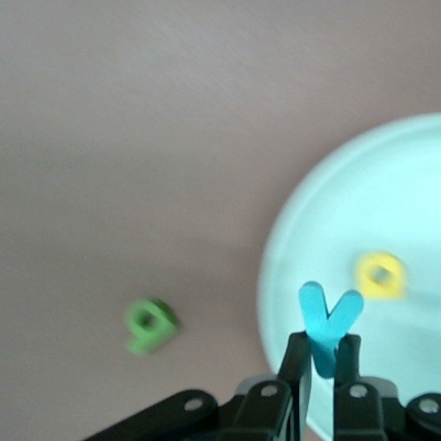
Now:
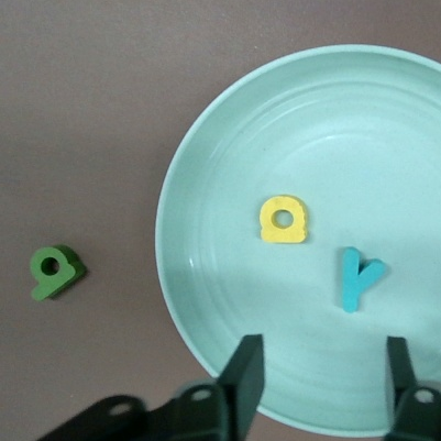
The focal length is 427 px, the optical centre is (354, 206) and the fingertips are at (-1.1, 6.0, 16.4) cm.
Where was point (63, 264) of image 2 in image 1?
[161, 319]
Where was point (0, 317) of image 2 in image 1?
[95, 369]
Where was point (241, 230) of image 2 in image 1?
[341, 287]
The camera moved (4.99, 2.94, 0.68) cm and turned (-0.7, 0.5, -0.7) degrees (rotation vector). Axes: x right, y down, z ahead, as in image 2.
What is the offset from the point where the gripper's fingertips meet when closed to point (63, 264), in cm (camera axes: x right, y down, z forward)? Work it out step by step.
Same point in image 1: (161, 319)
Lens distortion: small
With the camera's turn undone = (161, 319) rotated by (0.7, -0.5, 0.7) degrees = (156, 311)
Shift in x = 156 − 63 = 93 px
Pixels from centre = 156 − 354 = -198 px
Depth = (focal length × move right − pixels from centre × move ahead) ÷ shift = (427 × 4.99 − (-198) × 0.68) ÷ 93 = (2130.73 − (-134.64)) ÷ 93 = 2265.37 ÷ 93 = 24.4 cm
Right of the camera ≈ -16.9 cm
Down from the camera ≈ 3.3 cm
Offset = (right, down, depth) − fingertips = (-16.9, 3.3, 24.4) − (-1.1, 6.0, 16.4) = (-15.8, -2.7, 8.0) cm
Is that point where the fingertips would close? no
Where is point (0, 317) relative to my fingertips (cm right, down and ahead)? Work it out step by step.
Same point in image 1: (95, 369)
Lens distortion: small
With the camera's turn undone = (95, 369) rotated by (0.7, -0.5, 0.7) degrees = (89, 361)
Shift in x = 89 − 0 = 89 px
Pixels from centre = 89 − 354 = -265 px
Depth = (focal length × move right − pixels from centre × move ahead) ÷ shift = (427 × 4.99 − (-265) × 0.68) ÷ 89 = (2130.73 − (-180.2)) ÷ 89 = 2310.93 ÷ 89 = 26.0 cm
Right of the camera ≈ -21.8 cm
Down from the camera ≈ 6.8 cm
Offset = (right, down, depth) − fingertips = (-21.8, 6.8, 26.0) − (-1.1, 6.0, 16.4) = (-20.7, 0.8, 9.6) cm
Is that point where the fingertips would close? no
